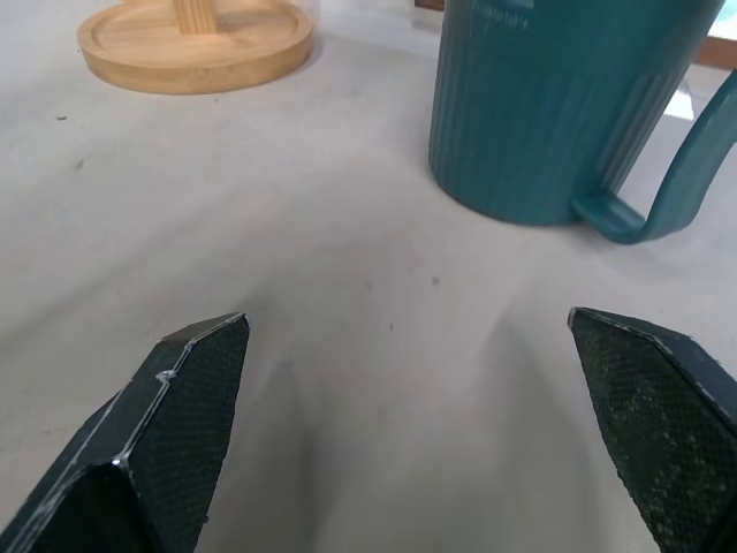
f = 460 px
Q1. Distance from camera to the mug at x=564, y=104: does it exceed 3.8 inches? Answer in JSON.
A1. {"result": true}

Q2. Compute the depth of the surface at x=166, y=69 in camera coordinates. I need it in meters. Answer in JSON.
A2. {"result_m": 0.208}

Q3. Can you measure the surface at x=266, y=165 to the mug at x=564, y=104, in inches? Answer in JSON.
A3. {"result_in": 4.3}

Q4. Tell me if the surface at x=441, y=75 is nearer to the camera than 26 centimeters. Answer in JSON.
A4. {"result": true}

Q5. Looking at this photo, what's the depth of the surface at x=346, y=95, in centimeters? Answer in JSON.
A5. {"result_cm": 22.6}

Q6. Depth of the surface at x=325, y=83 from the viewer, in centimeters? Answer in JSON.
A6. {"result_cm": 23.3}

